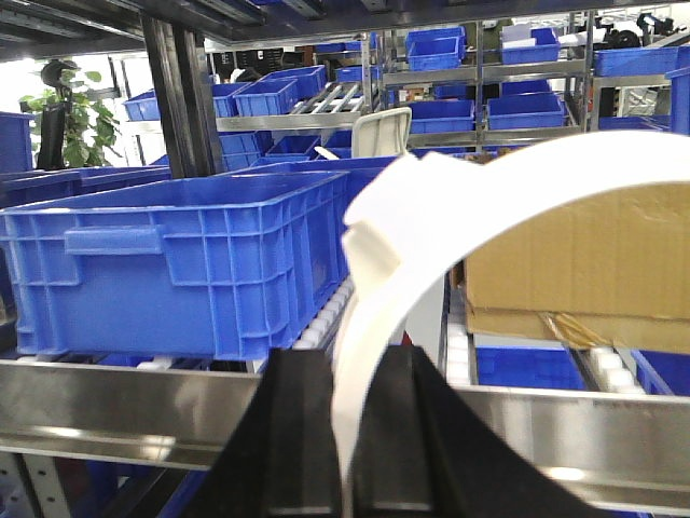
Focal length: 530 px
Camera-to-pixel column 401, row 217 range?
(A) 21 cm (B) 2 cm (C) 10 cm (D) 5 cm
C
Camera-to-pixel column 168, row 133 range?
(A) 119 cm (B) 74 cm
A
Camera-to-pixel column 205, row 116 range?
(A) 210 cm (B) 362 cm (C) 122 cm (D) 71 cm
C
Camera-to-pixel column 63, row 389 range?
(A) 374 cm (B) 193 cm (C) 51 cm (D) 99 cm
C
Camera-to-pixel column 99, row 53 range?
(A) 124 cm (B) 84 cm
A
